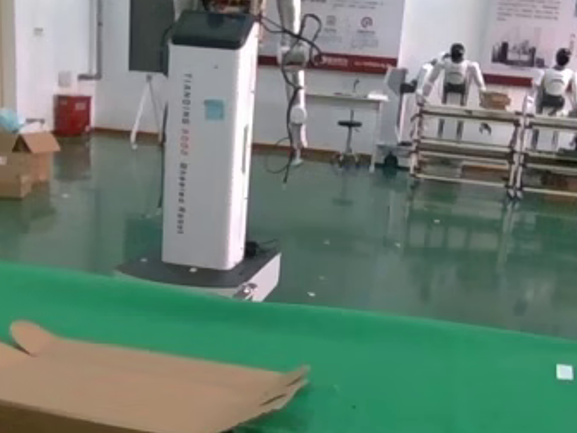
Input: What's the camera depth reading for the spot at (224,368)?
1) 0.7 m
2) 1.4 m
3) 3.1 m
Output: 1
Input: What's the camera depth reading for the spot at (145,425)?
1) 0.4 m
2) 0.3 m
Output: 1
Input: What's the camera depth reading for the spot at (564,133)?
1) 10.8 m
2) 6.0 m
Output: 2
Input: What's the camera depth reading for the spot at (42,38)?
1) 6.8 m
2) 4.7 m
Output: 1
